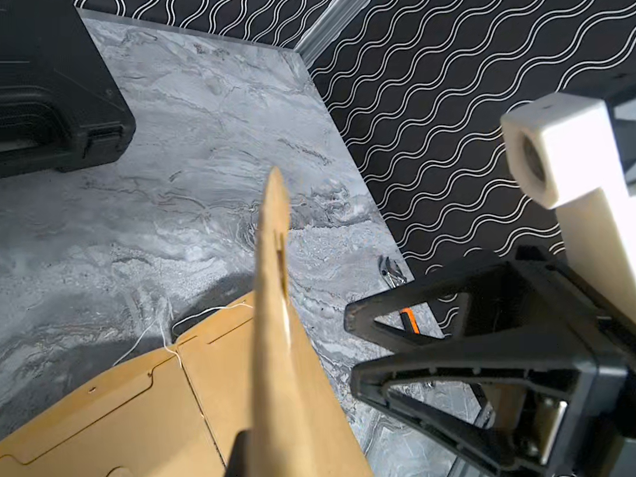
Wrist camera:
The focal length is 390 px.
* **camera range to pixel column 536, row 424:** 6.6 inches
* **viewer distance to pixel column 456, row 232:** 28.6 inches
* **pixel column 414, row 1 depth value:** 27.9 inches
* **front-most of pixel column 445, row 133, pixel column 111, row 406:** Pixel column 111, row 406
